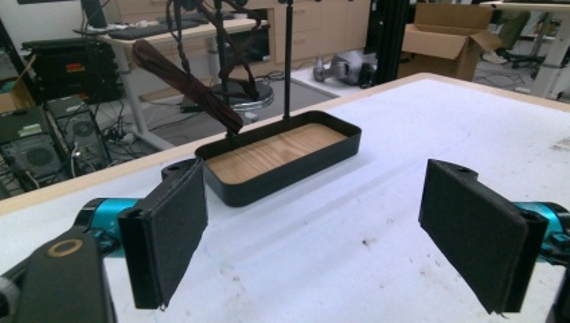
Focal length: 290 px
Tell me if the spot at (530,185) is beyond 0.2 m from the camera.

yes

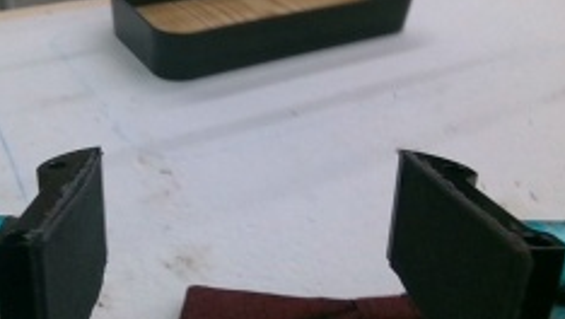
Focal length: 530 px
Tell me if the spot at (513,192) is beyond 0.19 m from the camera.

yes

